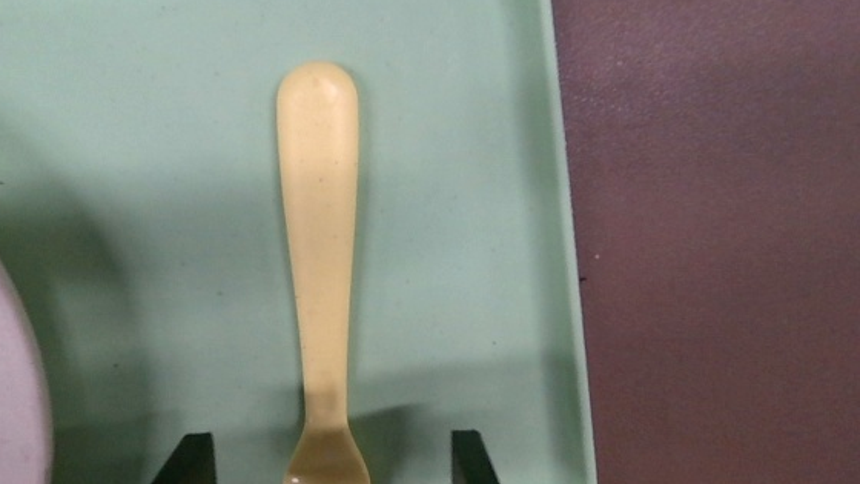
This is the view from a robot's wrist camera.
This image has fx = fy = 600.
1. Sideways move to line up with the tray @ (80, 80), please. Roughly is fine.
Left: 7 cm.
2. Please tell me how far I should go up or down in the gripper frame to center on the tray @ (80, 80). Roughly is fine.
Up: 10 cm.
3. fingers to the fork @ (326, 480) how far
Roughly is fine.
1 cm.
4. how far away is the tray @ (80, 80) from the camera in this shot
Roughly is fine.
16 cm.
